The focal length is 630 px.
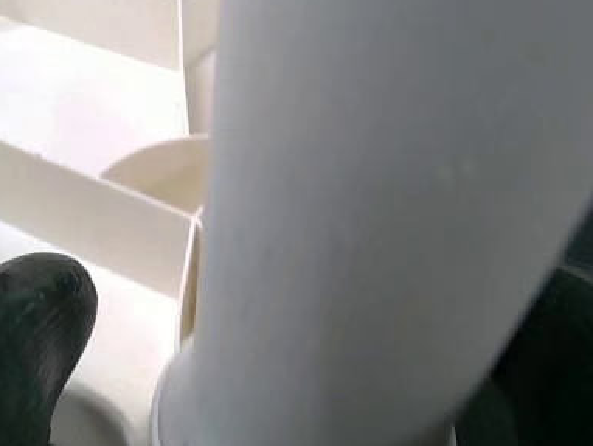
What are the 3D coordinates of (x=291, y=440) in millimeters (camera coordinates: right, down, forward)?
(-1, 23, 68)

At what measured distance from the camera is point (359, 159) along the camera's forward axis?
50 millimetres

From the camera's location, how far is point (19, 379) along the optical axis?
0.213 ft

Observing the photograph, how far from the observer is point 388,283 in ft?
0.182

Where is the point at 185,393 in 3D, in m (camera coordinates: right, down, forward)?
(-0.014, 0.022, 0.080)

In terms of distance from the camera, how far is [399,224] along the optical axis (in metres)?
0.053

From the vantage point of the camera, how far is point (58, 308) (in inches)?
3.07

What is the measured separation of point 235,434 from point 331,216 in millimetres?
32

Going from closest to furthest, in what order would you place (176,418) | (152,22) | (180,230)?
(176,418)
(180,230)
(152,22)

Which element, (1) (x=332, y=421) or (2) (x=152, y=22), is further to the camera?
(2) (x=152, y=22)

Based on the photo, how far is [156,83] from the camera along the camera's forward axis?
0.241 metres

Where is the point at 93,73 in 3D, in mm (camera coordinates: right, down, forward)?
(-82, -60, 243)

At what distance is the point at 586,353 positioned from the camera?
74 mm

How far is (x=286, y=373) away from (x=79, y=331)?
36 mm

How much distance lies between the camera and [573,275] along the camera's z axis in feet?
0.262

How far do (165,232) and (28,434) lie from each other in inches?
2.95

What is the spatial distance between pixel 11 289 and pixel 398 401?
0.046 meters

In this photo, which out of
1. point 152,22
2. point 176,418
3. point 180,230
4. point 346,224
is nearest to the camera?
point 346,224

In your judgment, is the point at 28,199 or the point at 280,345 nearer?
the point at 280,345

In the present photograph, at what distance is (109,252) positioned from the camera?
0.478 feet

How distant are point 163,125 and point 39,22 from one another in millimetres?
96

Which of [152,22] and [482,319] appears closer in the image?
[482,319]
